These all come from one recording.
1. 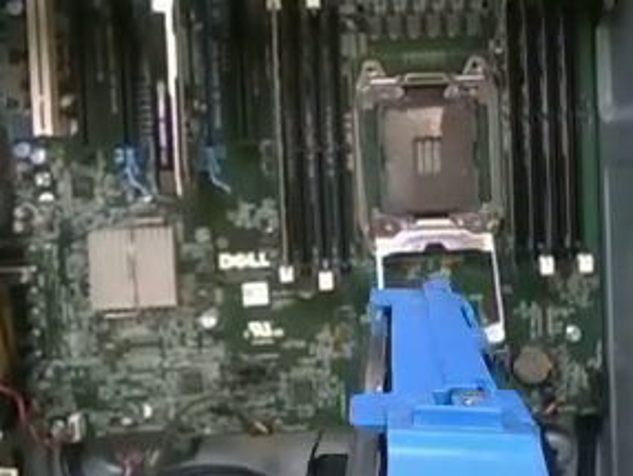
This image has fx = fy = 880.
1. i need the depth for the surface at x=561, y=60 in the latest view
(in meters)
approximately 0.461 meters
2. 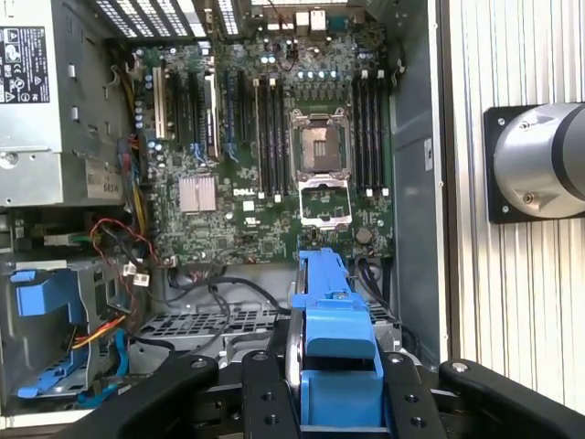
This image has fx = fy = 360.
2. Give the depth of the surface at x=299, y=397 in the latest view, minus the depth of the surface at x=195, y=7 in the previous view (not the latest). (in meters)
-0.346 meters
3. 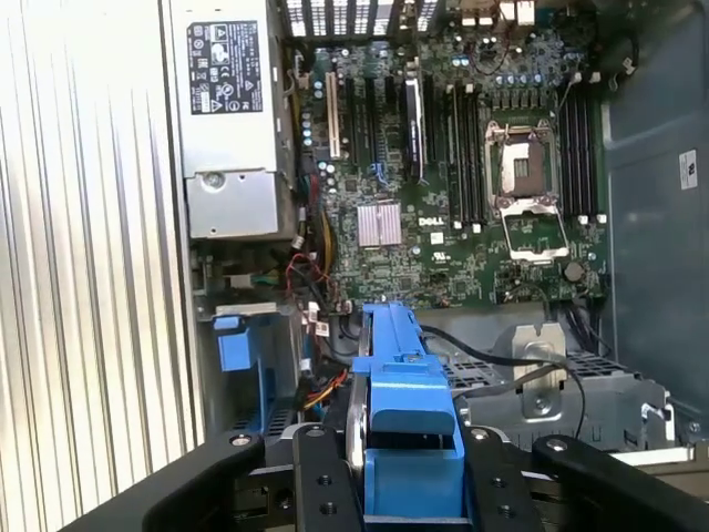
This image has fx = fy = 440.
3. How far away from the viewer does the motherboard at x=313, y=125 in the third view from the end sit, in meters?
approximately 0.461 meters
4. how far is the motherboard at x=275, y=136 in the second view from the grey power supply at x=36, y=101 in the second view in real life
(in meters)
approximately 0.251 meters
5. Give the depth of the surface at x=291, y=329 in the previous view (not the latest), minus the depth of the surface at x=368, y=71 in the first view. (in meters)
-0.337 meters
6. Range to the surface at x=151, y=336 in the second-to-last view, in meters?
approximately 0.396 meters
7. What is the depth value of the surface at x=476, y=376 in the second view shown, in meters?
approximately 0.106 meters
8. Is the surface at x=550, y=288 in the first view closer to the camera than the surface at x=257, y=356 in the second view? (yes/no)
no
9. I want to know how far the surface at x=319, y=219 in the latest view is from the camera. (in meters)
approximately 0.390 meters
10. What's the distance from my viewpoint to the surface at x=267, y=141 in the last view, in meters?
approximately 0.312 meters
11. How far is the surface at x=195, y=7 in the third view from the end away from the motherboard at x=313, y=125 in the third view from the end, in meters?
approximately 0.084 meters
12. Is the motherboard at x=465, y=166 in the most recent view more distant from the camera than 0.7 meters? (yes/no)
no
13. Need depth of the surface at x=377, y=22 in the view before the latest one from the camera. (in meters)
approximately 0.454 meters
